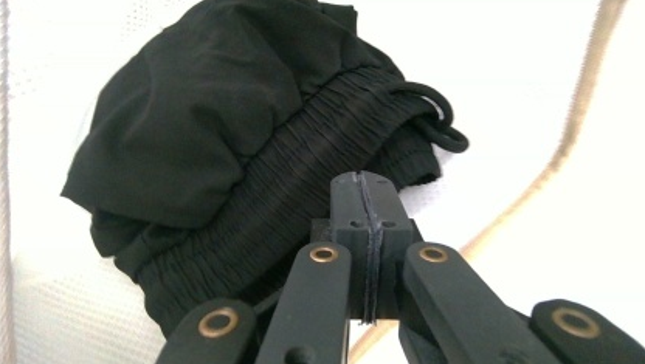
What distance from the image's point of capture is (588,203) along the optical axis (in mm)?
148

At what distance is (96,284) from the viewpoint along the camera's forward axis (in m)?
0.193

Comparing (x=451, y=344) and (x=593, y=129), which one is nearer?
(x=451, y=344)

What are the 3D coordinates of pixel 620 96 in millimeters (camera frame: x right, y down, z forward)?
(157, -45, 174)

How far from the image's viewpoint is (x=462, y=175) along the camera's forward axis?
17.1 cm

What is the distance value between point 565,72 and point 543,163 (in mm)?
71

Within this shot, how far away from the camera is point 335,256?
0.071 meters

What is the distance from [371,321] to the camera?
0.271 feet

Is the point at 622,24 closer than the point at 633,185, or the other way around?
the point at 633,185

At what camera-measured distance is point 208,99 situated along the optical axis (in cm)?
15.9

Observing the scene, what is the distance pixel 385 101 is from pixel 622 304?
0.121m

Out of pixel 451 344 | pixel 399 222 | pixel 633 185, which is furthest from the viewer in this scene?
pixel 633 185

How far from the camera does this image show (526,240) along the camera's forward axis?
0.147 metres

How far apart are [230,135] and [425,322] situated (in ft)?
0.417

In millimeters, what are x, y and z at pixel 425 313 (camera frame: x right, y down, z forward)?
(19, 24, 60)

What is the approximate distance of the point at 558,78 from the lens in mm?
194

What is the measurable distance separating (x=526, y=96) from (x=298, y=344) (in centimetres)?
20.2

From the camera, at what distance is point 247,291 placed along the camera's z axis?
0.156 metres

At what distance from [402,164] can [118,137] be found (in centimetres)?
14.0

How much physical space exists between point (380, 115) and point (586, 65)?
0.139 m

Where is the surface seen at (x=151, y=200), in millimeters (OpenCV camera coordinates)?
(-82, 9, 161)

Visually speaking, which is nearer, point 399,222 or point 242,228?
point 399,222

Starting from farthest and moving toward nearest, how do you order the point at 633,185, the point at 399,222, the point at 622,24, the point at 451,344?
the point at 622,24
the point at 633,185
the point at 399,222
the point at 451,344
